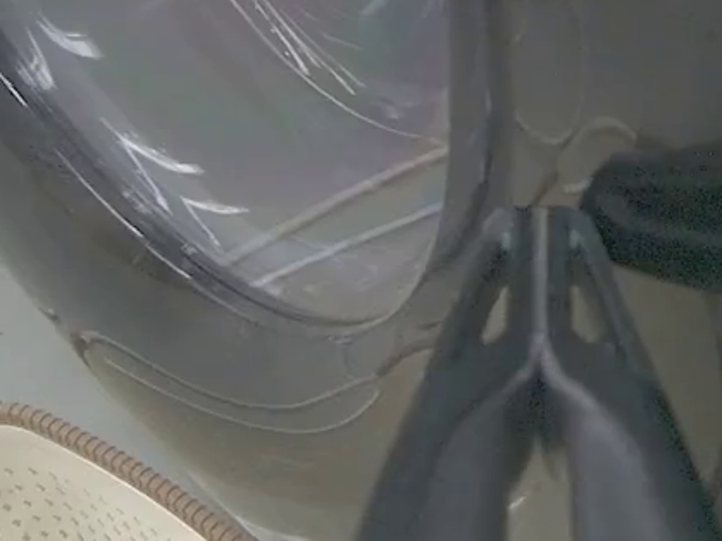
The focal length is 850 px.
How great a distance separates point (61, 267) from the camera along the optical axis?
362 mm

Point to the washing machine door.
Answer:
(166, 19)

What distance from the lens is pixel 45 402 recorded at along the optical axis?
705 mm

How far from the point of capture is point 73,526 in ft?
1.872

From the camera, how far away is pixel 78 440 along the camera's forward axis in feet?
1.601

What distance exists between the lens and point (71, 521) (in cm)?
56.9

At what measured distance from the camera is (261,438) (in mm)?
302

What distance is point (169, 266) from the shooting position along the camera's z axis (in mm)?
330
